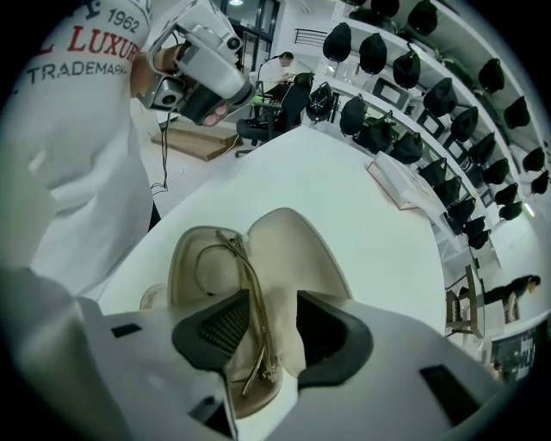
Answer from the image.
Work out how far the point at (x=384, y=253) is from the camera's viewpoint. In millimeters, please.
Roughly 187 mm.
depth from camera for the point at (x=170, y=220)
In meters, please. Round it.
0.16 m, roughly.
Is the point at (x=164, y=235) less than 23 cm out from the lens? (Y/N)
Y.
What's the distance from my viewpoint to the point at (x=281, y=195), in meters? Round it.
The camera is 0.21 m from the point at (x=281, y=195).
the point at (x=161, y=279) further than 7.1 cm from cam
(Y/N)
Y.
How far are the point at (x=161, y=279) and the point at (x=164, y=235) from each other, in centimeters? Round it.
The distance is about 6 cm.
